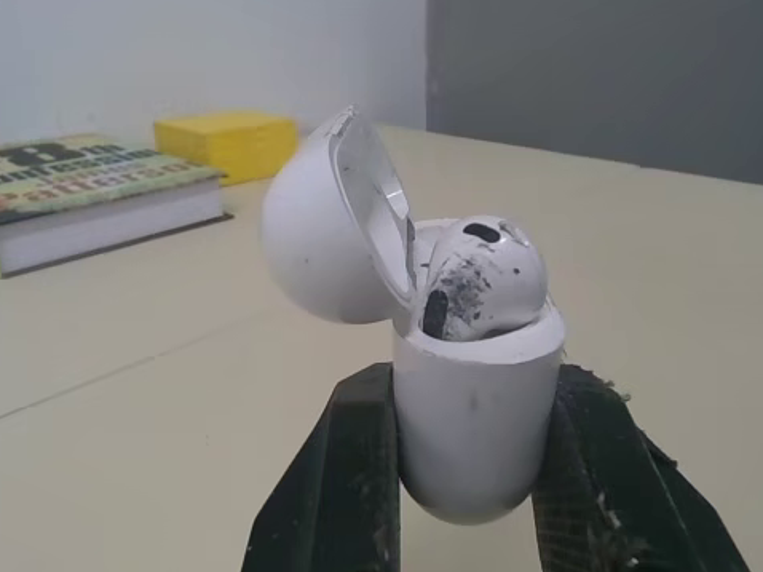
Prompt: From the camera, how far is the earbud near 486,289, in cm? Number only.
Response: 7.1

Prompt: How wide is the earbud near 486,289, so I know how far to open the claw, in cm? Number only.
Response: 1.4

